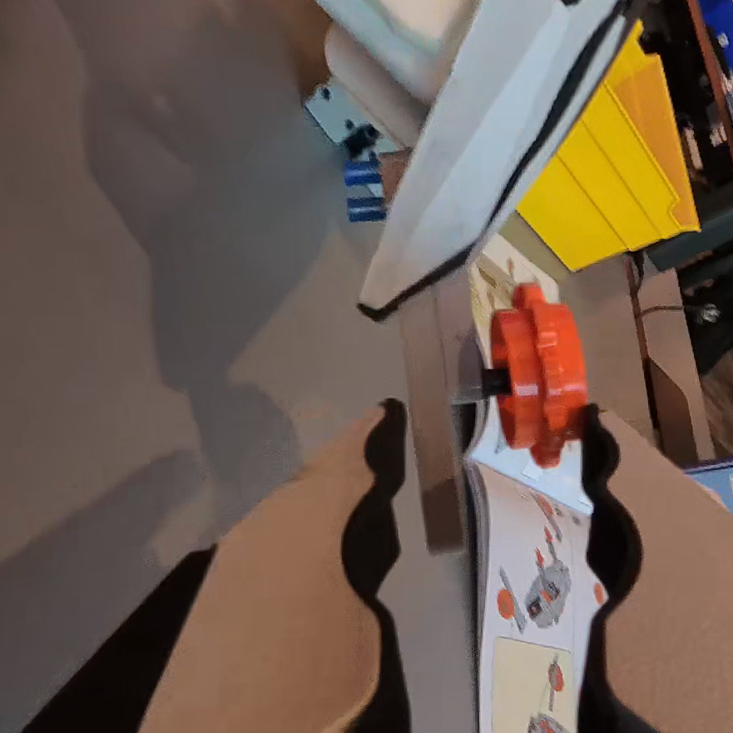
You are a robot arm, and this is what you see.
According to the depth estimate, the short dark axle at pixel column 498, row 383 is one hundred thirty-three millimetres from the camera.
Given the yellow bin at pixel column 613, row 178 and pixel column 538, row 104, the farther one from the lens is the yellow bin at pixel column 613, row 178.
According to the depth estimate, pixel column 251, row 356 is two hundred fifty-eight millimetres from the camera.
